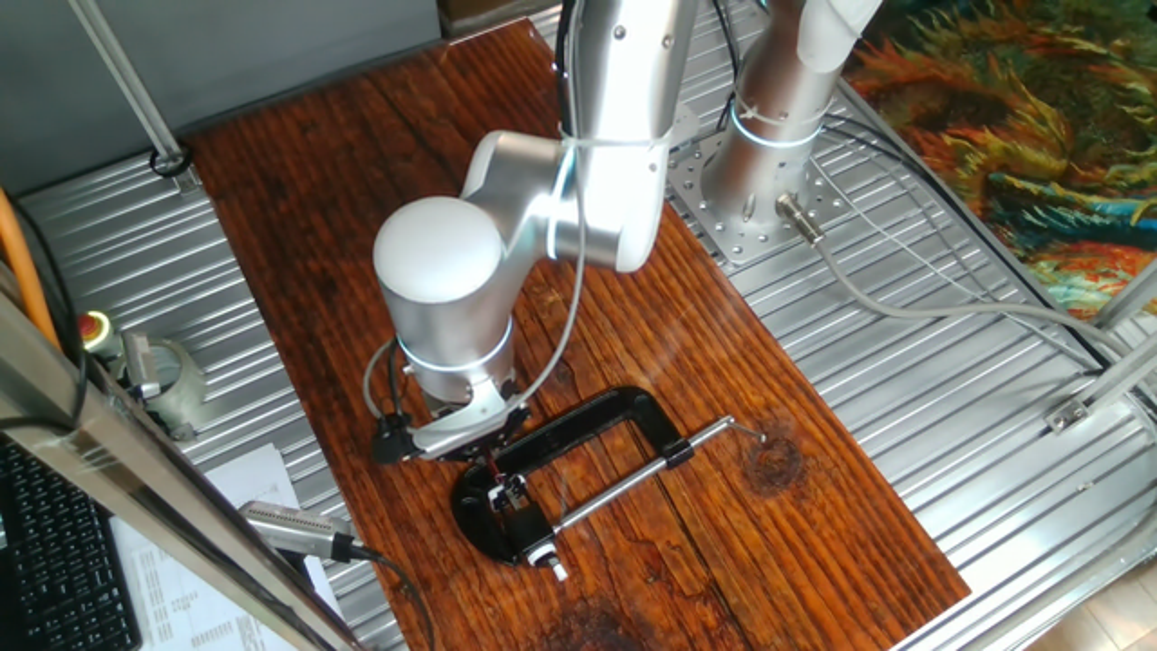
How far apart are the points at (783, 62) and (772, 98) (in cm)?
5.7
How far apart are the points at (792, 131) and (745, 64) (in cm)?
10.6
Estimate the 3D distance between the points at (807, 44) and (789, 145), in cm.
17.8
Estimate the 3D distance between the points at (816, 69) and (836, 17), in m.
0.09
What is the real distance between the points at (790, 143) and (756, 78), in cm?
11.1
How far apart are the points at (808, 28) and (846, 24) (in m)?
0.05
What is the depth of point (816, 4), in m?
0.90
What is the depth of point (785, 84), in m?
1.02
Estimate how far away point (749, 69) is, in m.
1.05
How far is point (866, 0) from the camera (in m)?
0.93
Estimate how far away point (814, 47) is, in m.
0.96
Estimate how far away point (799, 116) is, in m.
1.06
